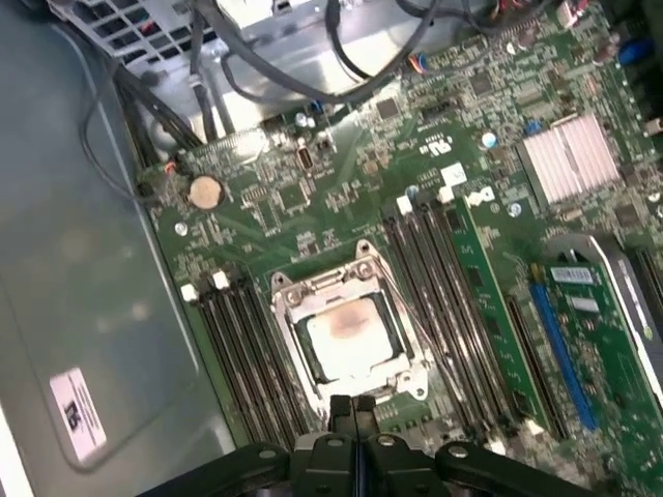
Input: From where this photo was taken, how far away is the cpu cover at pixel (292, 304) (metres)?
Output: ~0.248 m
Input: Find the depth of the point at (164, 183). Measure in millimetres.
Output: ~258 mm
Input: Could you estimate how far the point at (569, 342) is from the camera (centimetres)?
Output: ~22.7 cm
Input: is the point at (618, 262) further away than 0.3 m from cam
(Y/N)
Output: N
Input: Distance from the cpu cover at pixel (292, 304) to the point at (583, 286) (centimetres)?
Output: ~15.4 cm
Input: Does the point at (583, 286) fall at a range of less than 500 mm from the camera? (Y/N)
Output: Y
